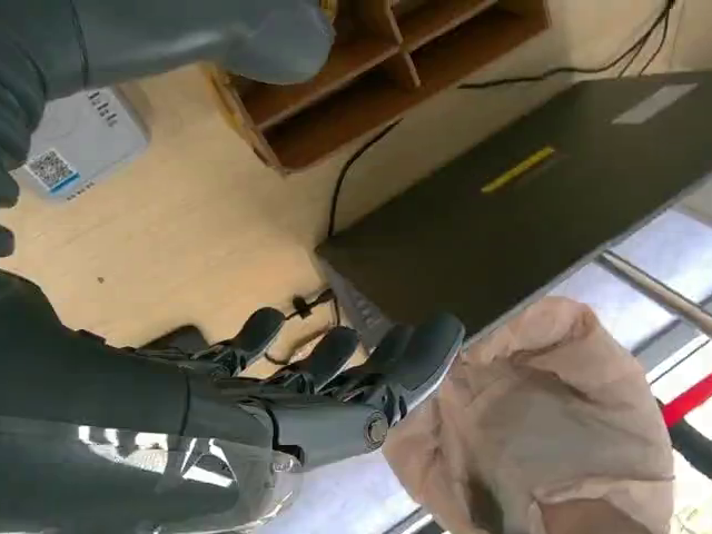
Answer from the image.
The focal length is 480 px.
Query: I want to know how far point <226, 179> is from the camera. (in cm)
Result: 40.6
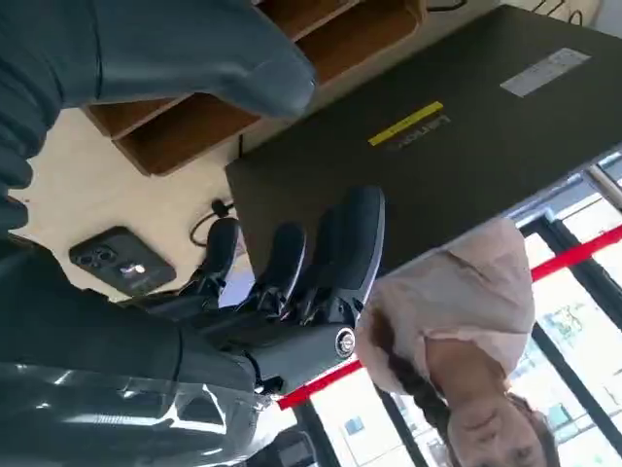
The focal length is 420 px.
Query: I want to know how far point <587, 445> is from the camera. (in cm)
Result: 303.1
